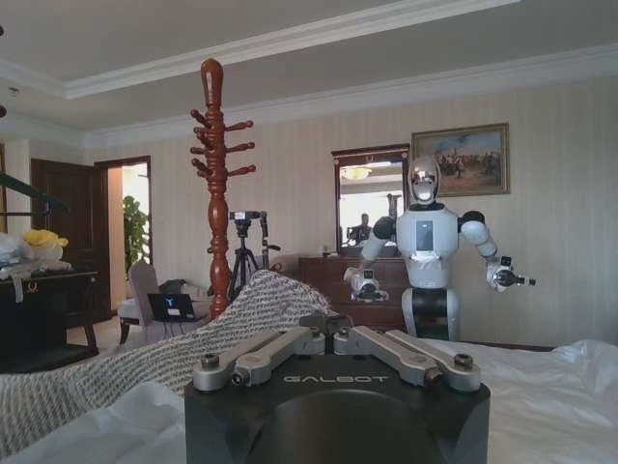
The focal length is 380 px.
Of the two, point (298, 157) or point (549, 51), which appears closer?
point (549, 51)

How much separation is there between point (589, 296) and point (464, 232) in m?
2.077

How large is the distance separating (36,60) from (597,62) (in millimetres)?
4579

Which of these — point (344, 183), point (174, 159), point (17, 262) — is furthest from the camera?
point (174, 159)

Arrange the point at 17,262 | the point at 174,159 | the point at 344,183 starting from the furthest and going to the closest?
the point at 174,159 > the point at 344,183 > the point at 17,262

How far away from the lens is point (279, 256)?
3809mm

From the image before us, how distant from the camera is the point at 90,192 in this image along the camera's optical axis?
483.2 cm

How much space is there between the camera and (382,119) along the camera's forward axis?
3599 mm

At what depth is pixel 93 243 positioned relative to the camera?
4.828 metres

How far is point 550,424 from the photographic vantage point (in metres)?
0.902

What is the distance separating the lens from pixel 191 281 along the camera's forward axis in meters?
4.403

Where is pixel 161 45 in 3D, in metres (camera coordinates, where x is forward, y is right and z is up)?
(2.980, -1.132, 1.501)

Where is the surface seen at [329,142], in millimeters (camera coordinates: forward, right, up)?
(3792, 252, 925)

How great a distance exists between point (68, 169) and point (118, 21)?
2.622 metres

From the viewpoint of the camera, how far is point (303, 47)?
281.6 cm

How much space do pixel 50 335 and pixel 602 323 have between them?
15.469ft

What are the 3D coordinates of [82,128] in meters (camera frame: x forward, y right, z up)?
(4.752, -2.807, 1.354)

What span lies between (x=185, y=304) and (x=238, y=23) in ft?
6.922

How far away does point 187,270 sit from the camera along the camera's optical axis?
4.429 metres

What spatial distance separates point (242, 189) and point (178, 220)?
36.82 inches

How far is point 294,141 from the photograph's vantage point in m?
3.929

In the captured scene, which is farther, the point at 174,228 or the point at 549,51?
the point at 174,228

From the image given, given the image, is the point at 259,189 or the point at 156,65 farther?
the point at 259,189
